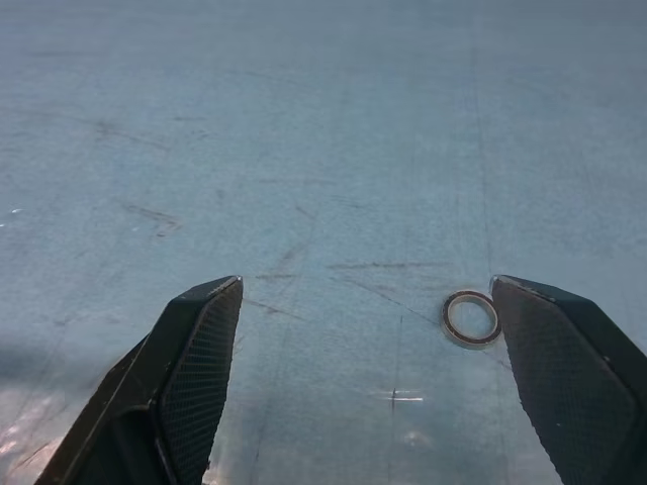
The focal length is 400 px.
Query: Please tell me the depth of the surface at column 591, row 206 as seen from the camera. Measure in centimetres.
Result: 18.0
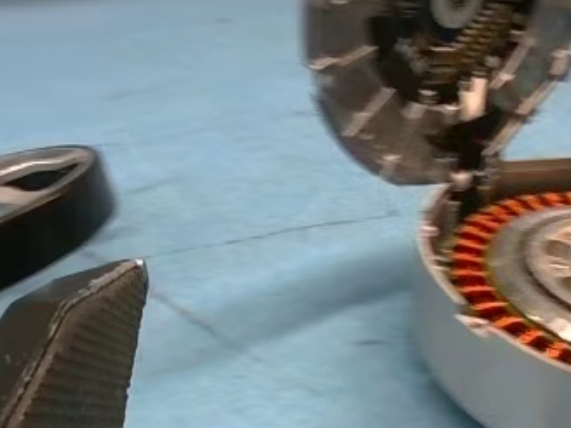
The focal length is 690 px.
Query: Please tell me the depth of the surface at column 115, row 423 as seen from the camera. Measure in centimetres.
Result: 9.2
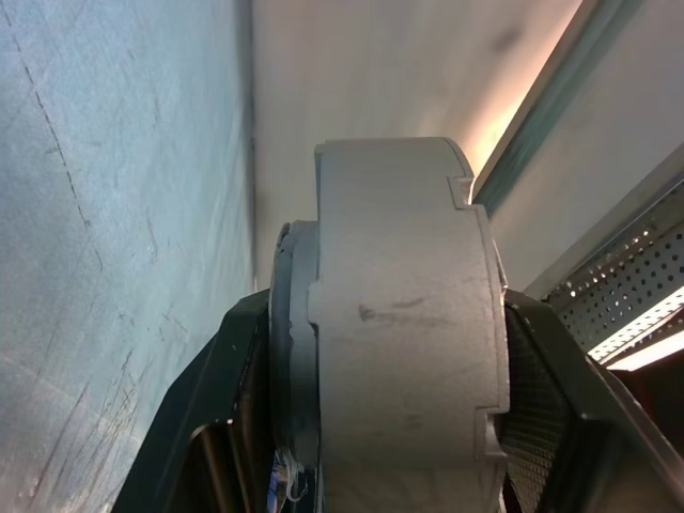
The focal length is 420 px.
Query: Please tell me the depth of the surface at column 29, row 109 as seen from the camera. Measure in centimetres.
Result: 11.6
